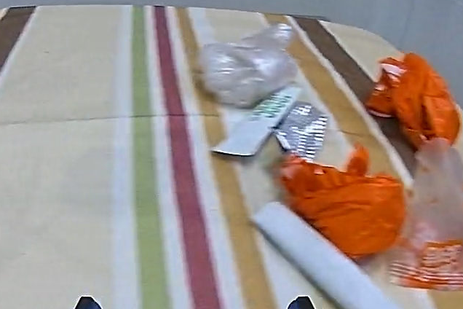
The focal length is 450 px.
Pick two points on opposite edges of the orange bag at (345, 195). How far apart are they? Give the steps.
Real span ≈ 3.4 cm
Edges: (317, 229), (367, 170)
Span in pixels = sqrt((367 - 317)^2 + (229 - 170)^2) = 77 px
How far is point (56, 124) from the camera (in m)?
0.254
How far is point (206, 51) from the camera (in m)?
0.281
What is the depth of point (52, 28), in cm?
36.0
